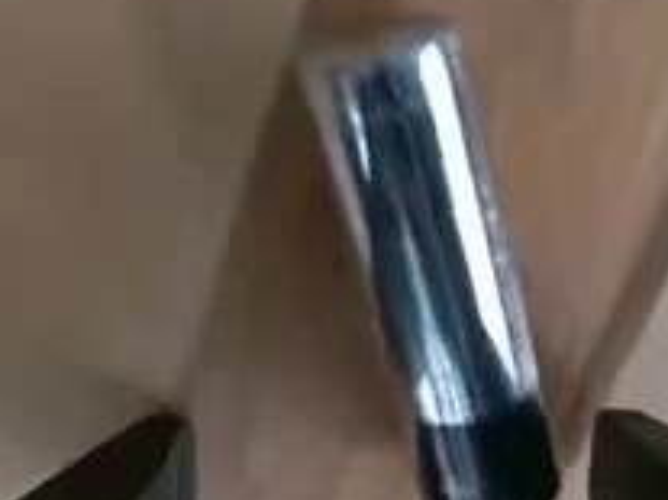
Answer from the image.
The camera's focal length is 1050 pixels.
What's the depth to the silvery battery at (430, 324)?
91 millimetres
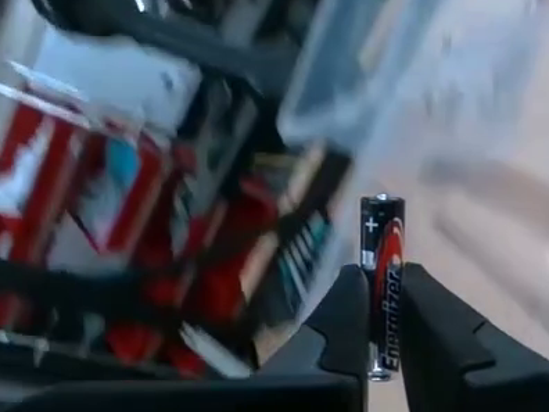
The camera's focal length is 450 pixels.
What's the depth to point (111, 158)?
2537 millimetres
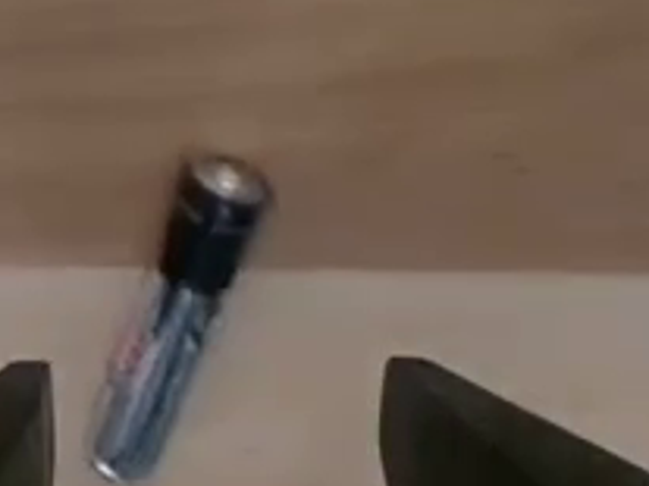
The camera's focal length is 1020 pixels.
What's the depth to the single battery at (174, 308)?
123 millimetres
